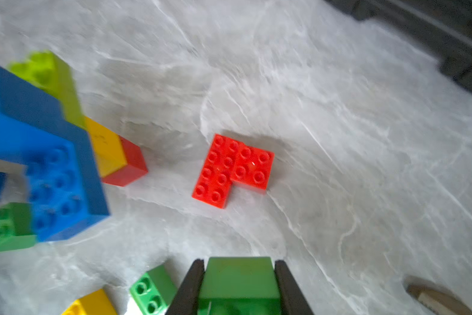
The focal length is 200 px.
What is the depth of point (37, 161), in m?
0.128
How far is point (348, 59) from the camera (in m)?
0.233
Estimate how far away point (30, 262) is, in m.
0.210
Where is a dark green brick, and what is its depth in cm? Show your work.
Position in the image: (239, 296)
Edge pixels: (198, 297), (279, 297)
Size in the image = 279 - 198 = 81 px
Real size ≈ 3.0 cm
Distance = focal length · real size / size in the image = 200 · 3.0 / 81 = 7.4 cm
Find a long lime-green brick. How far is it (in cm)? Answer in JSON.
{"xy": [43, 70], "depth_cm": 14.7}
